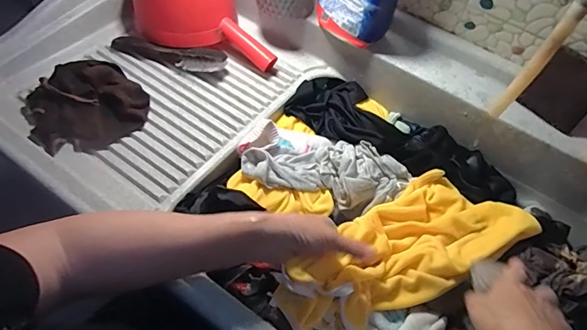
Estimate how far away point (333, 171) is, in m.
0.61
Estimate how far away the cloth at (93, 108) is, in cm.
61.1
